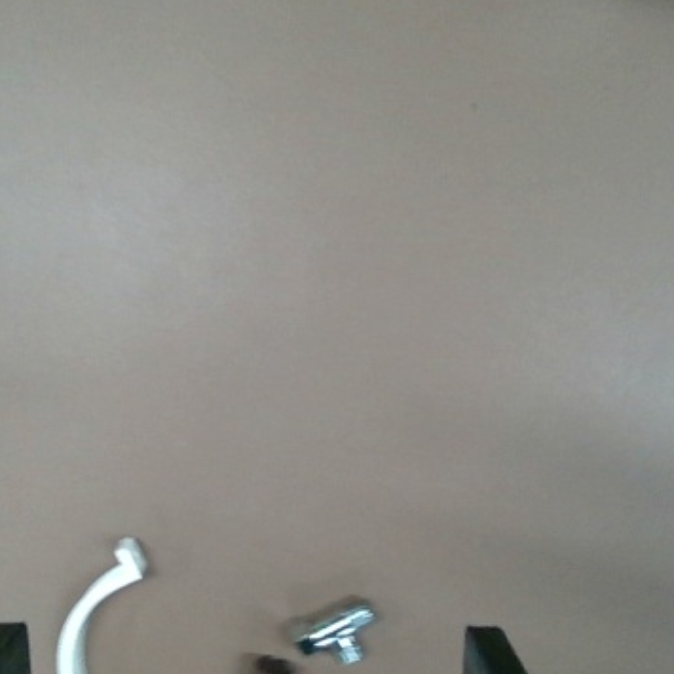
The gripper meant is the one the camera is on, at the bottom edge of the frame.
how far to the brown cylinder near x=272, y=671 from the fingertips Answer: about 40.7 centimetres
